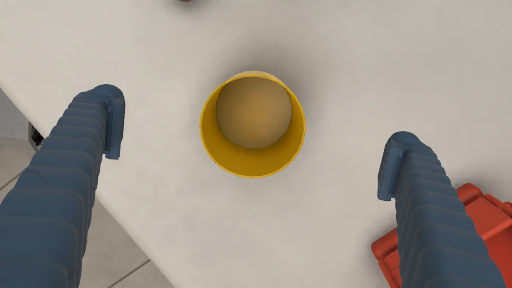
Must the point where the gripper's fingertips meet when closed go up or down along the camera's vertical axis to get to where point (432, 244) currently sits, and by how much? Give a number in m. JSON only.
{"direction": "down", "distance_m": 0.037}

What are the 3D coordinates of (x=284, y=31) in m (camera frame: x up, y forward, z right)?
(0.119, 0.426, 0.030)

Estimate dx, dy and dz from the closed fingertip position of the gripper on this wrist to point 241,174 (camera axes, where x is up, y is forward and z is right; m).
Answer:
(-0.032, 0.071, -0.012)

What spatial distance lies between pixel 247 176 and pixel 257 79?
0.389ft

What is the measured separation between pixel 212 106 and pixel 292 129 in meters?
0.09

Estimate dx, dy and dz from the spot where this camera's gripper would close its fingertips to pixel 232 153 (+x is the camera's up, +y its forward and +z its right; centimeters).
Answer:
(-1.4, 11.7, -2.3)

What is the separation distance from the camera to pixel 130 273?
1.43 m

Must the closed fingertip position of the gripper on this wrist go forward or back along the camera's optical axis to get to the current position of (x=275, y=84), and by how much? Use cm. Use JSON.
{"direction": "forward", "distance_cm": 13.4}

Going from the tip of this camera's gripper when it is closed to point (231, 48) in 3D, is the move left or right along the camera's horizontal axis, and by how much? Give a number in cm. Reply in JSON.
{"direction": "left", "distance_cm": 2.5}

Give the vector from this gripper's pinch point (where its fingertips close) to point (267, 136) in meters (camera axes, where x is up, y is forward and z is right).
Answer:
(0.004, 0.148, 0.014)

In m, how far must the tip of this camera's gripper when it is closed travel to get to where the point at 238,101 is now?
0.15

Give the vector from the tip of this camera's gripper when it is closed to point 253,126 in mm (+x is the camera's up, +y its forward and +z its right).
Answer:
(16, 145, -2)

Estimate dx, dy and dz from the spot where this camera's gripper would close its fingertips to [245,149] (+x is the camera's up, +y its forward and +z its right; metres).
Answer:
(-0.010, 0.146, -0.011)

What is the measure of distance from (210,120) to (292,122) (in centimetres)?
9.0

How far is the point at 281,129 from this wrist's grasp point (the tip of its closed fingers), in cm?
14.9

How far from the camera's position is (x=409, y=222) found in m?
0.18

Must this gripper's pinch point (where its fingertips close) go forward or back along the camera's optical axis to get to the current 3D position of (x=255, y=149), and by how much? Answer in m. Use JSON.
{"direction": "forward", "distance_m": 0.150}

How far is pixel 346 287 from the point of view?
0.50 metres

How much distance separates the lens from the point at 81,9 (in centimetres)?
42.3

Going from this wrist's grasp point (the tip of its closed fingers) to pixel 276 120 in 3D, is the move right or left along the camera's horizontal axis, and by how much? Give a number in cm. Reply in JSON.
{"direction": "right", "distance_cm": 2.4}
